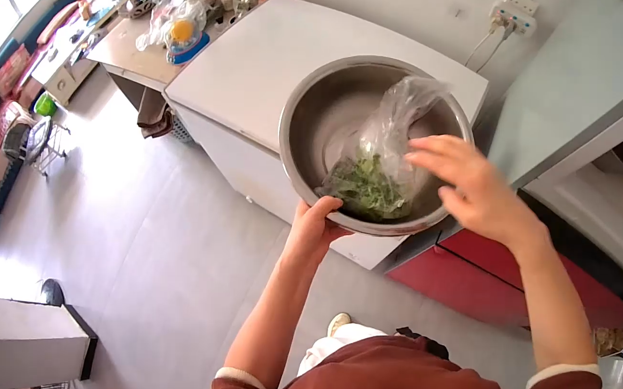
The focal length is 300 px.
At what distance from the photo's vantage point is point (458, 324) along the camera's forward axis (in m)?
1.386

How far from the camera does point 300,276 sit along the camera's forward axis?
15.52 inches

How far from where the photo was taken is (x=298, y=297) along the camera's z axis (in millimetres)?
394

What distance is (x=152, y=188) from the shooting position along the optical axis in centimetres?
159.0

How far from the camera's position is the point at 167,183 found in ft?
5.187

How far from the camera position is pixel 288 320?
0.384 metres

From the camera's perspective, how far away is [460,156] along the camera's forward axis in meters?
0.280

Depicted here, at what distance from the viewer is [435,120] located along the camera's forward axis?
0.556m

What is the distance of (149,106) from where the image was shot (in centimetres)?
128.0

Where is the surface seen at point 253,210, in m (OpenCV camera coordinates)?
(-0.293, 0.076, 1.482)
